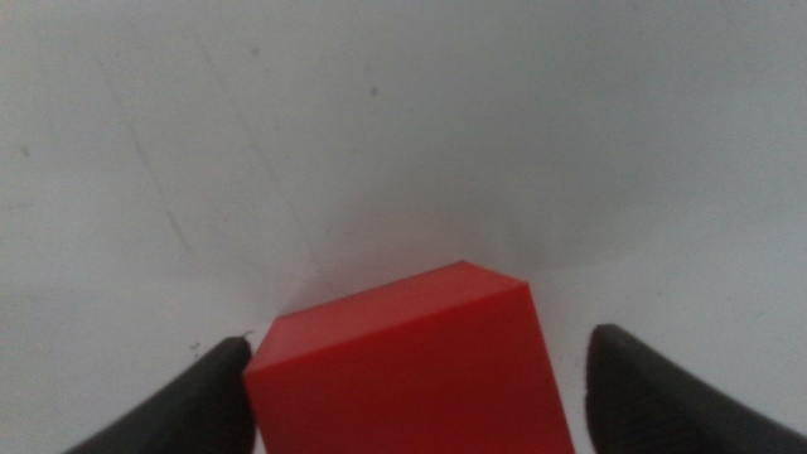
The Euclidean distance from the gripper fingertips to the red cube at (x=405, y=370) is 2 centimeters.
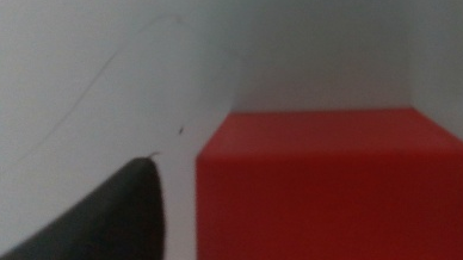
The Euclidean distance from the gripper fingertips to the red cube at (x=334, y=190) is 1 centimeter.
